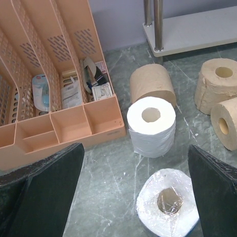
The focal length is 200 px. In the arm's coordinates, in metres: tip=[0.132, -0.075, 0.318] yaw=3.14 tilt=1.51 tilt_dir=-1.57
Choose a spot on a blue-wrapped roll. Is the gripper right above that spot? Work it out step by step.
Blue-wrapped roll: pixel (168, 211)
Where the gripper would land: (154, 214)
Error right in the image ≈ 0.024 m
Error up in the image ≈ 0.005 m
Image right, in the arm's axes = (cos(yaw), sin(yaw)) = (cos(3.14), sin(3.14)) = (-1.000, 0.002)
Image up, in the arm's axes = (-sin(yaw), cos(yaw)) = (-0.002, -1.000)
Move = error right × image right + error up × image up = 0.024 × (-1.000, 0.002) + 0.005 × (-0.002, -1.000) = (-0.024, -0.005) m
Goal = tip + move = (0.132, -0.075) + (-0.024, -0.005) = (0.108, -0.080) m
Length of the move = √((-0.024)² + (-0.005)²) = 0.025 m
Lined up (within 0.02 m)? 0.025 ≥ 0.02, so no
